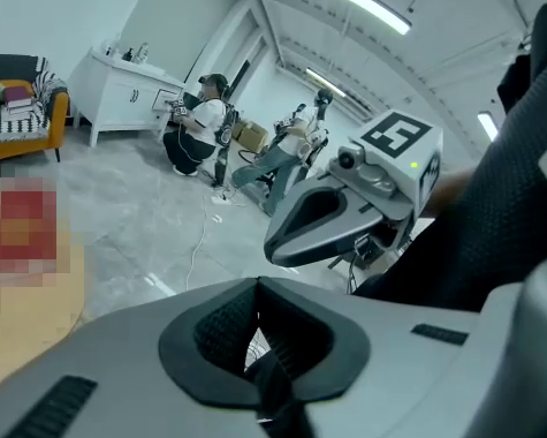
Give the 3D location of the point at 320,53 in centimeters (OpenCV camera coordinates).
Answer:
(111.2, -348.5, 269.9)

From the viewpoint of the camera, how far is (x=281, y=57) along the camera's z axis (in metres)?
3.471

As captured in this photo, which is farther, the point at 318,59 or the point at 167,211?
the point at 318,59

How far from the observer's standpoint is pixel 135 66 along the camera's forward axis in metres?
0.824

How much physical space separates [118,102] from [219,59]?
2404mm

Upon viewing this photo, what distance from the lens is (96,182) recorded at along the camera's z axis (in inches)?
33.88

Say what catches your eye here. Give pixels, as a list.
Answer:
- ceiling strip lights (358, 2)

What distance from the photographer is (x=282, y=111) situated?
4212mm

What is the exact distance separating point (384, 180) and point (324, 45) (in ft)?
13.200

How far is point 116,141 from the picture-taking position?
126.0cm

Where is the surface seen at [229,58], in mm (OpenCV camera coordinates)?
(-813, -3172, 2500)

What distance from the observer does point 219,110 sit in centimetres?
131.5

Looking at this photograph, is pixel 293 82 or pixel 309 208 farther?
pixel 293 82

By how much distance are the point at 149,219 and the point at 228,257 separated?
634 millimetres

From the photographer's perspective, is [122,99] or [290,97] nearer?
[122,99]

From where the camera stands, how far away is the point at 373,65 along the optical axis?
2.089 metres

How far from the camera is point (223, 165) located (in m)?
1.727

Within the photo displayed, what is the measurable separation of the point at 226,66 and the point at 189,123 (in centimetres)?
259.2
